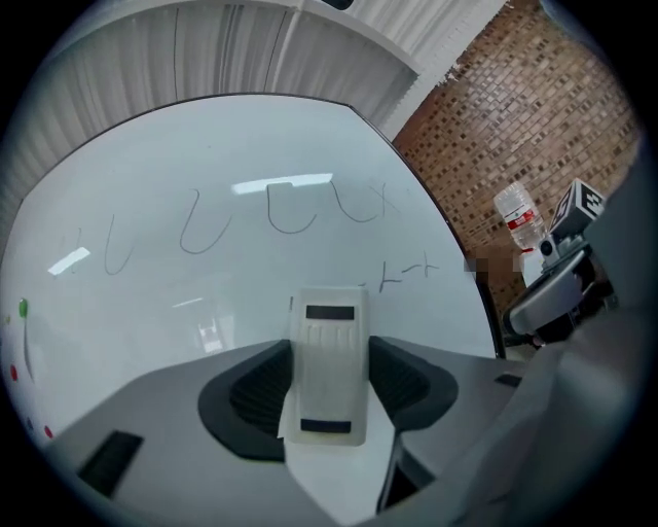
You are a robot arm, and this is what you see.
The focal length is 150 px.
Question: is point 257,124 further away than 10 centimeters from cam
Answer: Yes.

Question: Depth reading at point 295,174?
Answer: Approximately 19.1 centimeters.

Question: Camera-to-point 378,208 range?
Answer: Approximately 21.7 centimeters.

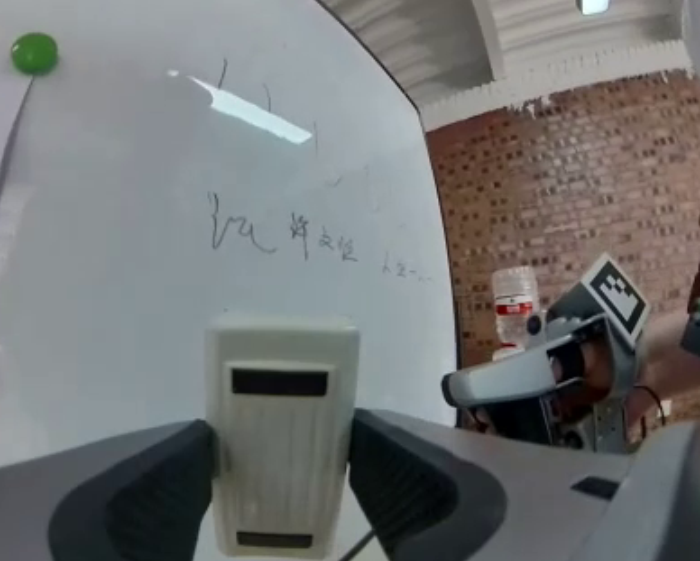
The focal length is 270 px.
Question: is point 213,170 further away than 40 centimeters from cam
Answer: No.

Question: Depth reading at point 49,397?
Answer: Approximately 7.5 centimeters.

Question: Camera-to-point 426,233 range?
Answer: Approximately 57.2 centimeters.

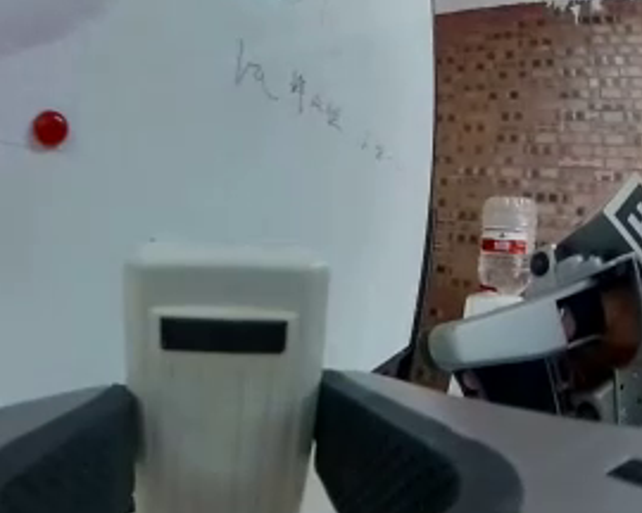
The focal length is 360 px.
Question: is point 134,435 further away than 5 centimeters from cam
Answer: Yes.

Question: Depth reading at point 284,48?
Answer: Approximately 31.1 centimeters.

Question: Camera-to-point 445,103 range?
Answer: Approximately 199.7 centimeters.

